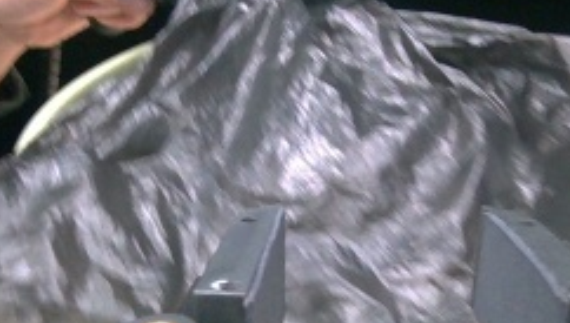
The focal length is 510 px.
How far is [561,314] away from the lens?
0.065 metres

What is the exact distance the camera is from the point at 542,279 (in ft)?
0.230

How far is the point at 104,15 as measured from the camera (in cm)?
29.8

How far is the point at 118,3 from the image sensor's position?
284 millimetres

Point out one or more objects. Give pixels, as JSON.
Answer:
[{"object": "bag", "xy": [340, 137]}]

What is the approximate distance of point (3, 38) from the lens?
32.8cm
